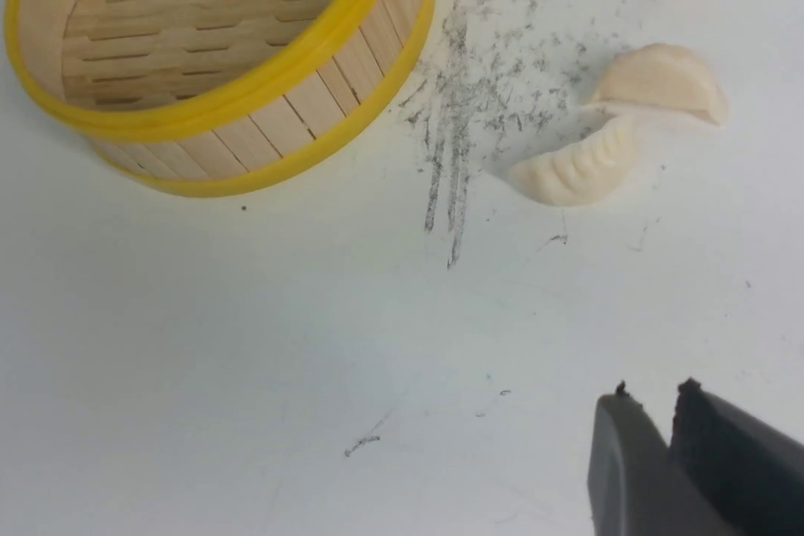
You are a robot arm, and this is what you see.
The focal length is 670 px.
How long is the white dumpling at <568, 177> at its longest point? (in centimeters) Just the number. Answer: 4.9
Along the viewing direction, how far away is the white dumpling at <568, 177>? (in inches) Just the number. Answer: 11.1
